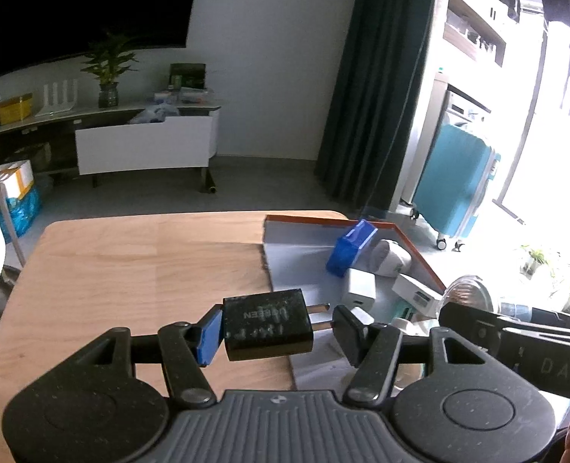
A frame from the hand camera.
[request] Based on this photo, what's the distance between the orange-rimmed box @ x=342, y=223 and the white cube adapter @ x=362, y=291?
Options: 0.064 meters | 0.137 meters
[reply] 0.137 meters
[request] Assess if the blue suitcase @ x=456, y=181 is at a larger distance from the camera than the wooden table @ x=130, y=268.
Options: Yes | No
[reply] Yes
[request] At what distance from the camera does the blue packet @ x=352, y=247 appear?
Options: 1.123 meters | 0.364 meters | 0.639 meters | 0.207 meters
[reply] 0.364 meters
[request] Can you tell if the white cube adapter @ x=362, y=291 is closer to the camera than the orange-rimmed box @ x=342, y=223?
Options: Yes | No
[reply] Yes
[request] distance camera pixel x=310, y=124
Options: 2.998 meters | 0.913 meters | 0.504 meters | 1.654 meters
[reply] 1.654 meters
